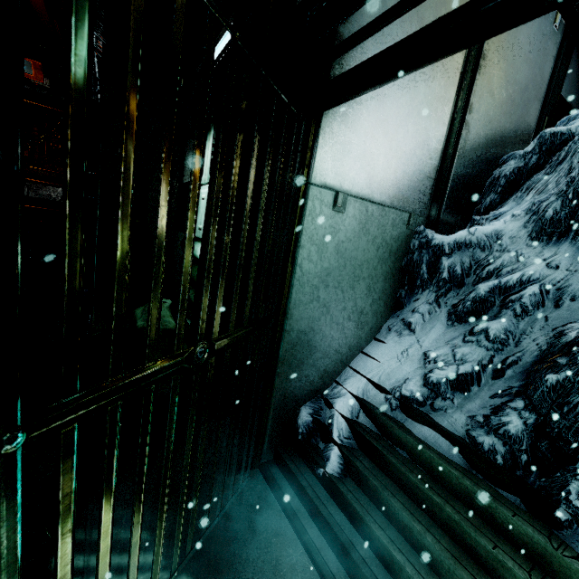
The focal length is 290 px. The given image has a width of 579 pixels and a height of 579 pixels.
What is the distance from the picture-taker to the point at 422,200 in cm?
303

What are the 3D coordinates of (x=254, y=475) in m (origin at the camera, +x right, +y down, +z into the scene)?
(-0.32, 1.69, 2.64)

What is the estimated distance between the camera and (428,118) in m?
2.79

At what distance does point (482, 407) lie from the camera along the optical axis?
2.10 meters

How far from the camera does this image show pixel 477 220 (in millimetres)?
3182

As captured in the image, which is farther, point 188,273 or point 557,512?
point 557,512

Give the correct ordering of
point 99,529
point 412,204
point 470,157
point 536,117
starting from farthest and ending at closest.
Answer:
point 536,117 > point 470,157 > point 412,204 > point 99,529

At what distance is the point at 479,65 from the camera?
2.98 m

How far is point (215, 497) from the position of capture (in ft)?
7.76

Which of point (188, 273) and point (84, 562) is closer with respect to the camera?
point (188, 273)

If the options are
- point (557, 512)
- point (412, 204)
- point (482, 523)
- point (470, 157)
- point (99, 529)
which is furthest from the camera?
point (470, 157)

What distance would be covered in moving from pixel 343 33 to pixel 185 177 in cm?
333

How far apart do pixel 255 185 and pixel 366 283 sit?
144 cm

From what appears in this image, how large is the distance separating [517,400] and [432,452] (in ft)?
2.23

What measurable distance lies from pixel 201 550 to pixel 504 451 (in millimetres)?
2116

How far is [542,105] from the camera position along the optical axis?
3.79 m

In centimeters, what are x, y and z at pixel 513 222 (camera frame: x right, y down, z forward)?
(202, -61, 261)

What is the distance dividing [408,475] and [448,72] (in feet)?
11.6

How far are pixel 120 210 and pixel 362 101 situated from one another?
2226 millimetres

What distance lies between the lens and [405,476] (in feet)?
6.86

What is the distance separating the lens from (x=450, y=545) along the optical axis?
1.76 metres

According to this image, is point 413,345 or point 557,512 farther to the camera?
point 413,345

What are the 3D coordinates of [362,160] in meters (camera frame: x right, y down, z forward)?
(0.63, -1.11, 2.50)
